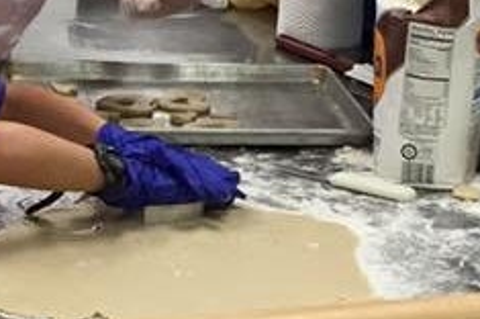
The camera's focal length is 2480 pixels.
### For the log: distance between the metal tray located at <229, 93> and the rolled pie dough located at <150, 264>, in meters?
0.7

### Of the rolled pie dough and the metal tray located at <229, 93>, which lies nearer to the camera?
rolled pie dough

